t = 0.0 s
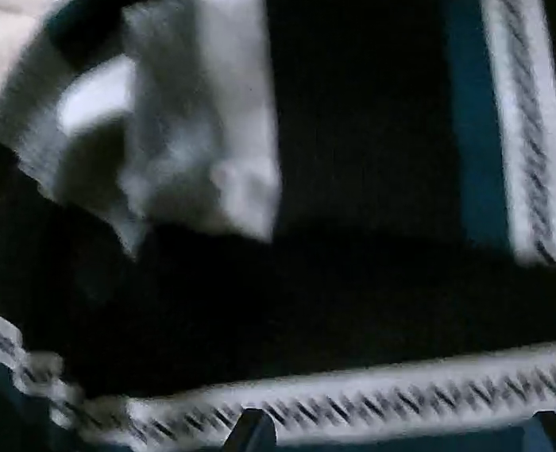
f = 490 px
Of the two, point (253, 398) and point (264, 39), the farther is point (264, 39).
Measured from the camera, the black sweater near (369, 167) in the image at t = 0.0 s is 16.6 cm away.
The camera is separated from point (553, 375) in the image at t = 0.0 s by 12.8 cm.
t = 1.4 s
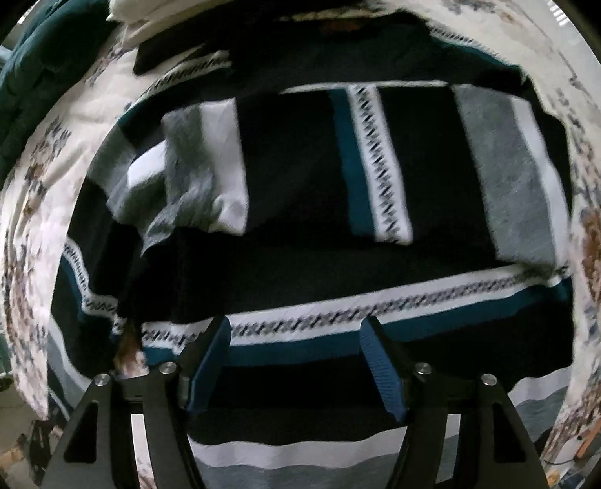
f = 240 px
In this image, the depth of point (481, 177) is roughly 14.1 cm.
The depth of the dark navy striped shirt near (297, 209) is 15.8 cm.
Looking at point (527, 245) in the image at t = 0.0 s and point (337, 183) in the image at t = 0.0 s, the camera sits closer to point (527, 245) in the image at t = 0.0 s.
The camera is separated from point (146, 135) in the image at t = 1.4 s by 18.8 cm.
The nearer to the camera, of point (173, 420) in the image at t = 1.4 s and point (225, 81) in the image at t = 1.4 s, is point (173, 420) in the image at t = 1.4 s.
